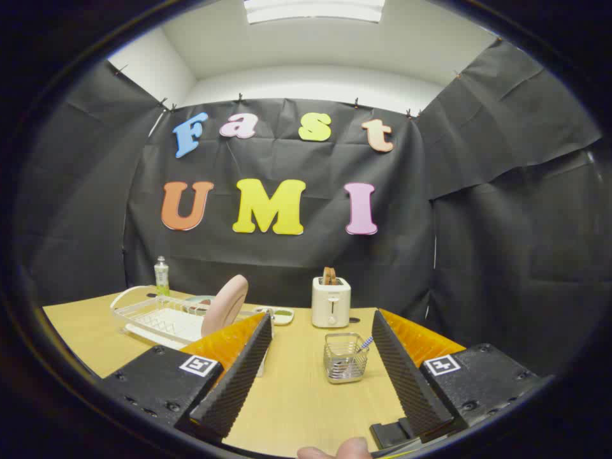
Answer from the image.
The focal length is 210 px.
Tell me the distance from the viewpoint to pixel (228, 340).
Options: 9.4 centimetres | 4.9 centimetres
9.4 centimetres
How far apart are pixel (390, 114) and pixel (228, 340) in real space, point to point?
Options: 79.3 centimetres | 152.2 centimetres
152.2 centimetres
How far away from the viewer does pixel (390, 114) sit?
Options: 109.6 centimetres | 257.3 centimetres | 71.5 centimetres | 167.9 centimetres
109.6 centimetres
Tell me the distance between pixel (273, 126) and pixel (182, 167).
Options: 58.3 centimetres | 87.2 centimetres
58.3 centimetres
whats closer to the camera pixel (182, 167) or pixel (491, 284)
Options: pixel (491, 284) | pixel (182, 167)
pixel (491, 284)
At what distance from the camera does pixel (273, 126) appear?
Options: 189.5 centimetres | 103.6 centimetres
103.6 centimetres
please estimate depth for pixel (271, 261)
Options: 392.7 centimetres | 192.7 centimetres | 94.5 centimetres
94.5 centimetres
